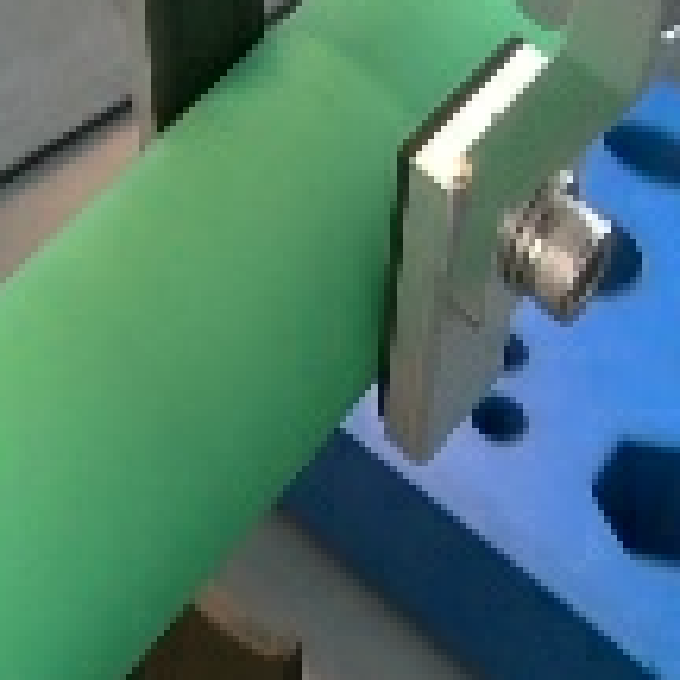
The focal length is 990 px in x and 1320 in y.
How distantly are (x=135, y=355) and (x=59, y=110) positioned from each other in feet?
1.325

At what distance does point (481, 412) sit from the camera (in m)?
0.342

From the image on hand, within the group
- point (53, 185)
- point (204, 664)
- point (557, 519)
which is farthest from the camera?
point (53, 185)

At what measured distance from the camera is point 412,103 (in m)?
0.144

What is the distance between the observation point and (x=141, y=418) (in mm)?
121

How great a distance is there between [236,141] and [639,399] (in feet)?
0.781

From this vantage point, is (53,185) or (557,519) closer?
(557,519)

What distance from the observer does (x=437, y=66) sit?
0.147 meters

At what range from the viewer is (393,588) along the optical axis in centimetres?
34.3

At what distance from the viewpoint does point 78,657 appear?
11.7cm

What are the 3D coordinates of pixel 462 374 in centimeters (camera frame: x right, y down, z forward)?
(1.7, 0.4, 13.8)

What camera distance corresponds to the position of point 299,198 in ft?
0.443

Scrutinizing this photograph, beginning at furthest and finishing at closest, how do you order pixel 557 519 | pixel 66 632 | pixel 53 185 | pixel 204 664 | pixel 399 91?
pixel 53 185 → pixel 557 519 → pixel 204 664 → pixel 399 91 → pixel 66 632

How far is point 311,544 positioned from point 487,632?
7.4 cm

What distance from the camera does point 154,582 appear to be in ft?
0.402

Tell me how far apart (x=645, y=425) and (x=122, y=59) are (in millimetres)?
316

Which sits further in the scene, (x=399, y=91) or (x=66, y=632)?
(x=399, y=91)

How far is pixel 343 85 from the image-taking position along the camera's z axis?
0.143 m

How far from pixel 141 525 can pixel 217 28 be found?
62 mm

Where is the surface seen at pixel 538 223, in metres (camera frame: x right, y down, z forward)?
(0.023, -0.010, 0.120)

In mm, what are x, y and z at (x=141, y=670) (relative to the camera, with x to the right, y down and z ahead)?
(-66, 82, 316)

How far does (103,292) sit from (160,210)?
0.041 feet
